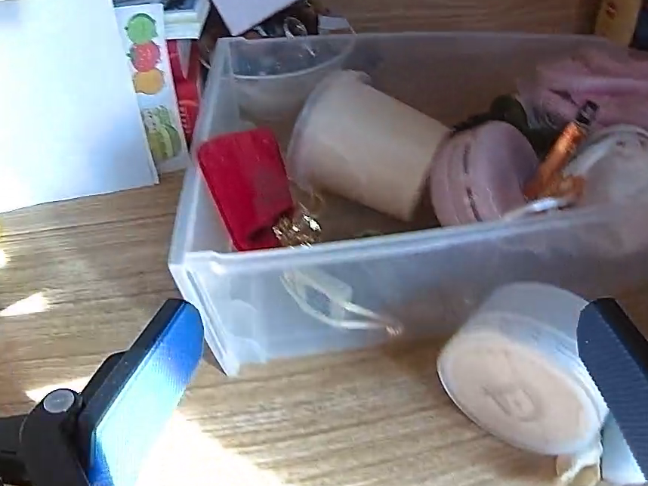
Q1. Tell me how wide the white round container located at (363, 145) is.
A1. 6.5 cm

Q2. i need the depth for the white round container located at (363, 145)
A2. 21.4 cm

